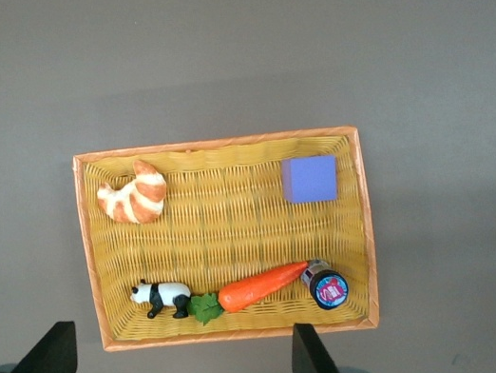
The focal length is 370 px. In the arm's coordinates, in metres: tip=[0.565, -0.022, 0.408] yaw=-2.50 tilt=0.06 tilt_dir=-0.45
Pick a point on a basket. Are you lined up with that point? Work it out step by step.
Basket: pixel (226, 227)
Going straight down, the gripper lands at: (208, 237)
Error right in the picture ≈ 0.027 m
Error up in the picture ≈ 0.015 m
Picture right, in the arm's axes = (cos(yaw), sin(yaw)) = (cos(-2.50), sin(-2.50)) = (-0.801, -0.598)
Picture up, in the arm's axes = (-sin(yaw), cos(yaw)) = (0.598, -0.801)
Move = error right × picture right + error up × picture up = 0.027 × (-0.801, -0.598) + 0.015 × (0.598, -0.801) = (-0.013, -0.028) m
Goal = tip + move = (0.565, -0.022) + (-0.013, -0.028) = (0.552, -0.050) m
Length of the move = √((-0.013)² + (-0.028)²) = 0.031 m
Lined up (within 0.02 m)? 0.031 ≥ 0.02, so no
